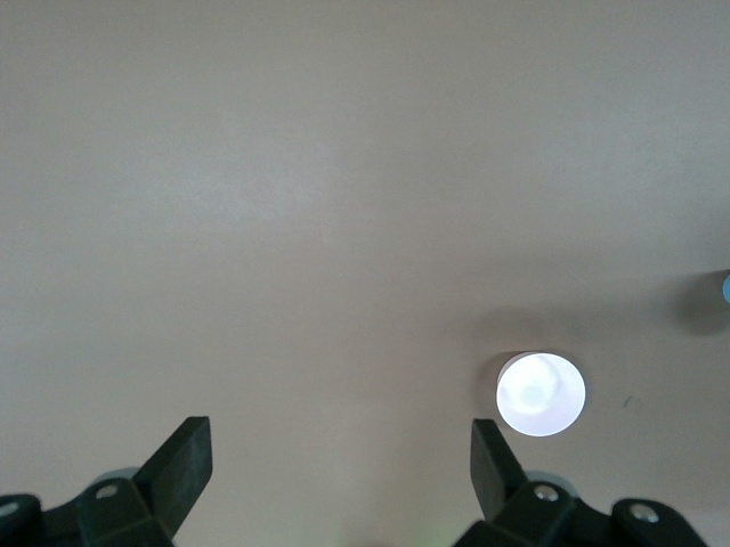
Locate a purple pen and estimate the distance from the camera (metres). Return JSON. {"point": null, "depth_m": null}
